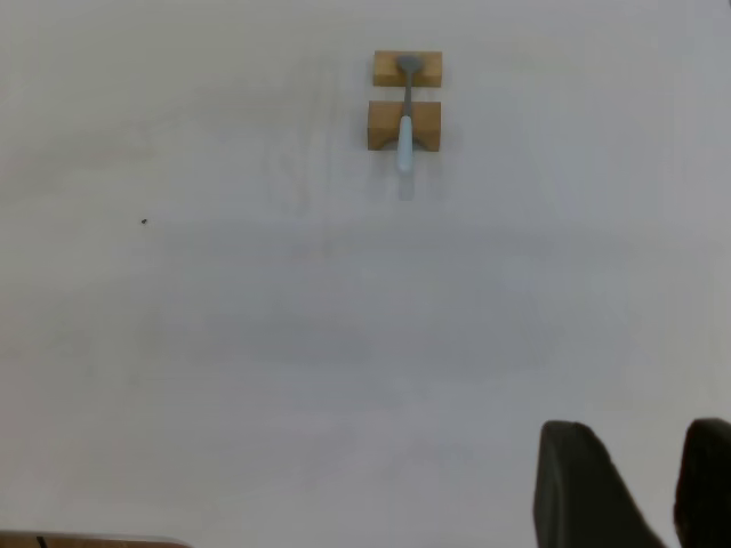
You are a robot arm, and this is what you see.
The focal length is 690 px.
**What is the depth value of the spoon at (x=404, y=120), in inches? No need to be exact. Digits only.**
22

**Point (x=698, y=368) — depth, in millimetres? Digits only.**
505

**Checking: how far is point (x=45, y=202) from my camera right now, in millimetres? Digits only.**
573

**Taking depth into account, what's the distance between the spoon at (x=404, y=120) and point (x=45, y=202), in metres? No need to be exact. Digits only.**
0.30

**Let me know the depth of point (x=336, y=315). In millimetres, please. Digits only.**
526

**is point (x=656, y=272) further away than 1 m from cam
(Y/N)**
N

